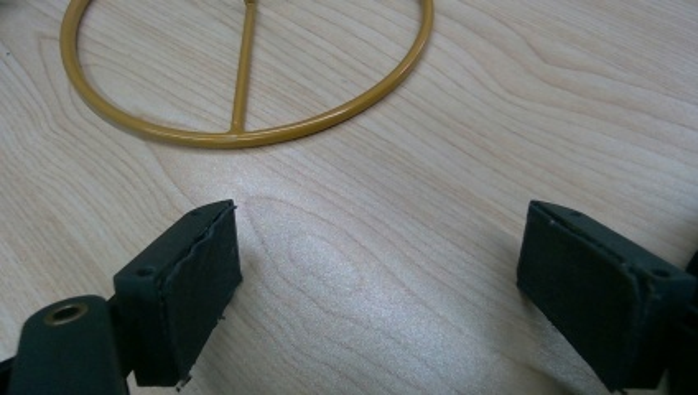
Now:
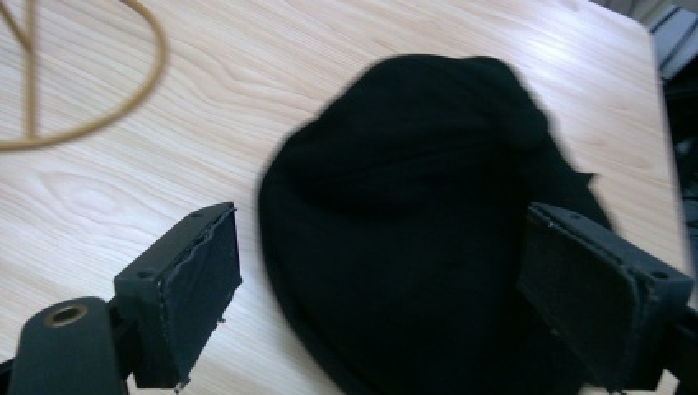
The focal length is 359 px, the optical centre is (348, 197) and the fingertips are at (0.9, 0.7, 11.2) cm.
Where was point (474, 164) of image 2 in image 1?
out of view
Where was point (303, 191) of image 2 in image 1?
out of view
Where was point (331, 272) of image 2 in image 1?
out of view
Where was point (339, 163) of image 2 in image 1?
out of view
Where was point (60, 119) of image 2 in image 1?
[280, 105]
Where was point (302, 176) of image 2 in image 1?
out of view
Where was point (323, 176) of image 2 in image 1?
out of view
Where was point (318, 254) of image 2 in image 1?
out of view
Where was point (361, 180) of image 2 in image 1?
out of view
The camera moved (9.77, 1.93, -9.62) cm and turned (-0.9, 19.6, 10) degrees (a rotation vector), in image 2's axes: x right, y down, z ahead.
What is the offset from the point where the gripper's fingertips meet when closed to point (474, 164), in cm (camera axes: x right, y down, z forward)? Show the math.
Match in image 1: out of view, so can't triangulate
Depth ≈ 14.8 cm
Right of the camera = (x − centre x) × depth ÷ focal length = (474 − 348) × 14.8 ÷ 359 = 5.2 cm
Down from the camera = (y − centre y) × depth ÷ focal length = (164 − 197) × 14.8 ÷ 359 = -1.4 cm
From the fingertips = (right, down, depth) − fingertips = (5.2, -1.4, 14.8) − (0.9, 0.7, 11.2) = (4.3, -2.1, 3.6) cm
Is that point where the fingertips would close? no
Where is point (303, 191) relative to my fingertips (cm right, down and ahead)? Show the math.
Match in image 1: out of view, so can't triangulate
Depth ≈ 16.7 cm
Right of the camera = (x − centre x) × depth ÷ focal length = (303 − 348) × 16.7 ÷ 359 = -2.1 cm
Down from the camera = (y − centre y) × depth ÷ focal length = (191 − 197) × 16.7 ÷ 359 = -0.3 cm
From the fingertips = (right, down, depth) − fingertips = (-2.1, -0.3, 16.7) − (0.9, 0.7, 11.2) = (-3.0, -1.0, 5.5) cm
Is that point where the fingertips would close? no
